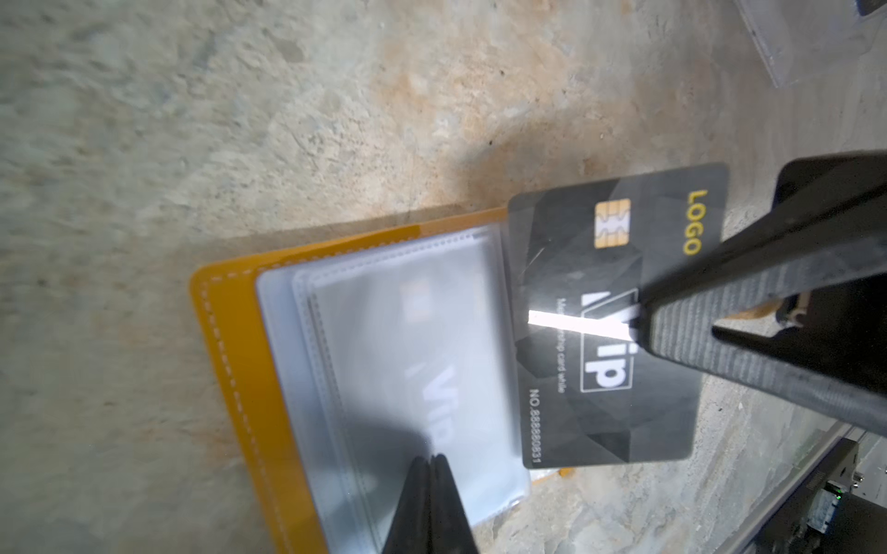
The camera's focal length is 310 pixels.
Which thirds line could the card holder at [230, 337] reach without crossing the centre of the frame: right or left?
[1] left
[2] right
[1]
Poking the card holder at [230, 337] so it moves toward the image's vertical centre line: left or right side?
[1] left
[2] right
[1]
